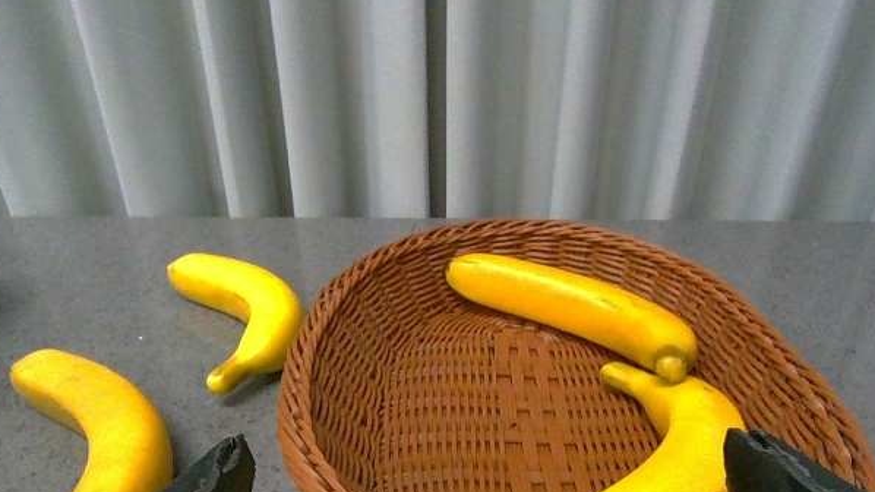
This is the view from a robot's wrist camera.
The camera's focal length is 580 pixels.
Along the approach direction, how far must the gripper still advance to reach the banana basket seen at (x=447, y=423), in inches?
7.1 in.
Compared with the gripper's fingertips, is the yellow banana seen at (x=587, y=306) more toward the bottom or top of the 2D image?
Top.
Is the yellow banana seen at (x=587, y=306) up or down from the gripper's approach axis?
Down.
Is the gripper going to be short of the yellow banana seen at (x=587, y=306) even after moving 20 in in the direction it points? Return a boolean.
False
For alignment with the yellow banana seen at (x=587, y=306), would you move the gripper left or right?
Right.
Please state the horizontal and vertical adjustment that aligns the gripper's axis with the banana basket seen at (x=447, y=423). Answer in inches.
Right: 0.2 in, down: 5.7 in.
